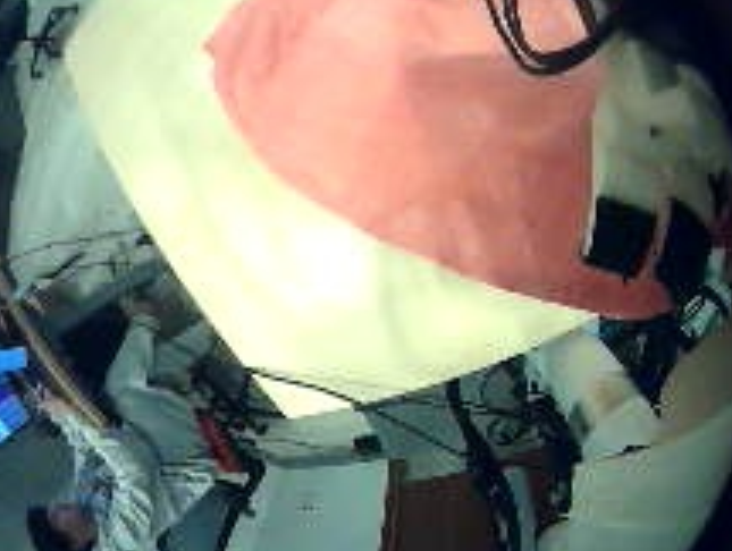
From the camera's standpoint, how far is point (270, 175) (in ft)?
0.76

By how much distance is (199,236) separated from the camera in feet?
0.84

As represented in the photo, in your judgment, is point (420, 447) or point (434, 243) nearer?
point (434, 243)

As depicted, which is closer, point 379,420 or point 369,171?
point 369,171

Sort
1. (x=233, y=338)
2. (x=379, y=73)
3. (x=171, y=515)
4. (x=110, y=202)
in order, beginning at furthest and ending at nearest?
(x=110, y=202)
(x=171, y=515)
(x=233, y=338)
(x=379, y=73)

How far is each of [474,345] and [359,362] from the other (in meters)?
0.14

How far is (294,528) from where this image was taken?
1088 millimetres

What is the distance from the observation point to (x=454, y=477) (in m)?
1.25

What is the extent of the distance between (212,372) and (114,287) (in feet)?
3.00

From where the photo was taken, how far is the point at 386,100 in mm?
191

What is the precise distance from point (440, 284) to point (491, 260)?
0.07 meters

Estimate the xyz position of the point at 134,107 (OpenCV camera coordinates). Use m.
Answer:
(-0.264, -0.222, 0.194)

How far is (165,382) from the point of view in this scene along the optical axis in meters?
0.75

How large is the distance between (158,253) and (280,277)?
1.30 metres

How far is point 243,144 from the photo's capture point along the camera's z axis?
0.721 feet

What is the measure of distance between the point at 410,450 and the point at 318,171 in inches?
28.92

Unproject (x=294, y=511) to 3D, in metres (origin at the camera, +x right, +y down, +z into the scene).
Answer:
(-0.385, 1.574, 1.211)

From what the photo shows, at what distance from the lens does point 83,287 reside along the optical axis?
3.865 ft

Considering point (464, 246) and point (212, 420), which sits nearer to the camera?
point (464, 246)

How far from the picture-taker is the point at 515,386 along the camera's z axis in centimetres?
40.0

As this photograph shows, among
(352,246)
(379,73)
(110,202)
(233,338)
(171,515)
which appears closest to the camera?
(379,73)

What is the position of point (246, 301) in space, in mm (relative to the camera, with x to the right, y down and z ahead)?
(-144, 30, 285)

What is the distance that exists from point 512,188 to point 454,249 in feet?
0.27
